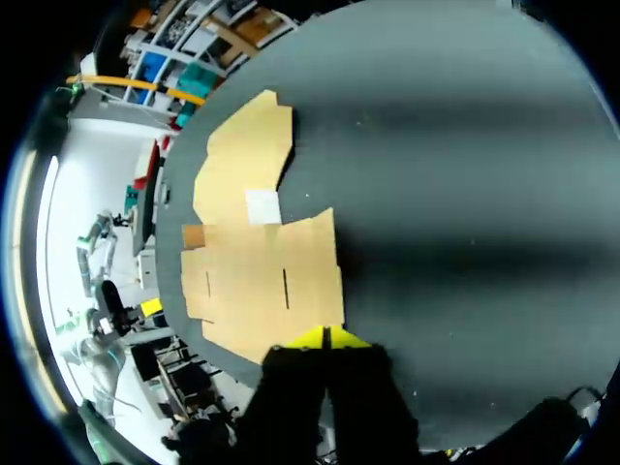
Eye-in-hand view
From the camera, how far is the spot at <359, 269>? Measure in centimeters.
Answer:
16.8 centimeters
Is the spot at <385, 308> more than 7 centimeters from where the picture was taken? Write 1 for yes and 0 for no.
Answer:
1
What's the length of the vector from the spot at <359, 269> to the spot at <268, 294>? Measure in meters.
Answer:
0.116 meters
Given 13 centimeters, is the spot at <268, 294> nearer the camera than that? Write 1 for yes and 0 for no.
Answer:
0
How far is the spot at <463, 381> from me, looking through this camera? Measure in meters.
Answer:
0.115 meters
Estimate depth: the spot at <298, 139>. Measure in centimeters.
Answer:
20.4 centimeters
